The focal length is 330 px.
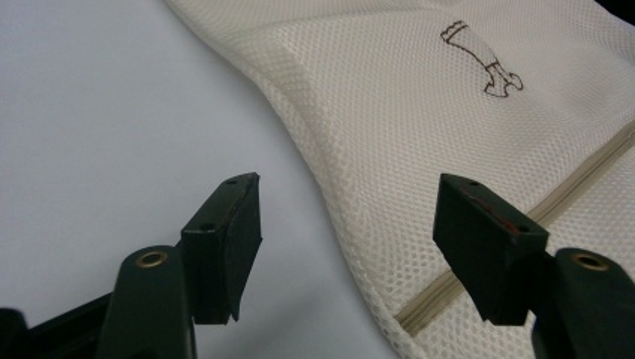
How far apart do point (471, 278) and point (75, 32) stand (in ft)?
0.825

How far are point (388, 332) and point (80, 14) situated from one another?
26.1 cm

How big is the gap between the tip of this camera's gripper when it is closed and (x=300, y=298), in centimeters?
5.2

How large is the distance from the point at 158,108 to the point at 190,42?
64 mm

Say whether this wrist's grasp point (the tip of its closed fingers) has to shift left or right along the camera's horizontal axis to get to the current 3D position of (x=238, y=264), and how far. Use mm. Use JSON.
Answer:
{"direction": "left", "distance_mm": 29}

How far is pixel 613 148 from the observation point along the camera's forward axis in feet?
0.785

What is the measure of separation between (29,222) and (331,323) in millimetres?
134

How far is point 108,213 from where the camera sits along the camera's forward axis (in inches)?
5.67

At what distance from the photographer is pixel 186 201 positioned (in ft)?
0.503

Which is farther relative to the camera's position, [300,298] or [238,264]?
[300,298]

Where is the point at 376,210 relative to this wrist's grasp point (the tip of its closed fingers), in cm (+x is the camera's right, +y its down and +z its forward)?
(2.1, 0.8, 5.5)

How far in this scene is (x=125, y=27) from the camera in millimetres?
211

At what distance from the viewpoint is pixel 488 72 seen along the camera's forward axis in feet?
0.862

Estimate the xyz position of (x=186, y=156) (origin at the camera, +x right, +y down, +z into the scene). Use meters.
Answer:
(-0.067, -0.012, 0.166)

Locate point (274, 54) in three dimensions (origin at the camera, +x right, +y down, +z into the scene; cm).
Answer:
(-2.6, -7.5, 19.4)

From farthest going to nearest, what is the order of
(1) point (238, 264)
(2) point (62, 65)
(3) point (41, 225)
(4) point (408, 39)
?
(4) point (408, 39) > (2) point (62, 65) > (3) point (41, 225) > (1) point (238, 264)

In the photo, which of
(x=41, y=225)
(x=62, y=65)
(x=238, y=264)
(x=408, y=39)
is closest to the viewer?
(x=238, y=264)

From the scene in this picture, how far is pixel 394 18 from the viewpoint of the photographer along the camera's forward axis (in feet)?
0.836

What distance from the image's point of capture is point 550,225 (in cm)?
18.7

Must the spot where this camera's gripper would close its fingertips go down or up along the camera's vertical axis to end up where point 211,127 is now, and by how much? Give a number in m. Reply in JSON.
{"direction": "up", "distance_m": 0.036}

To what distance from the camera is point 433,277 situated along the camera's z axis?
0.152 meters

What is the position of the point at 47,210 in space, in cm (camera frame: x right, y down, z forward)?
(-11.7, 1.3, 14.0)

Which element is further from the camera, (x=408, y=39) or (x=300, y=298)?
(x=408, y=39)

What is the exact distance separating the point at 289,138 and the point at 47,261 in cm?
12.2

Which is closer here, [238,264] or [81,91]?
[238,264]

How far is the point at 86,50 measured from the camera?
0.194 metres

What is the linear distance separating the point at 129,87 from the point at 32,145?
56mm
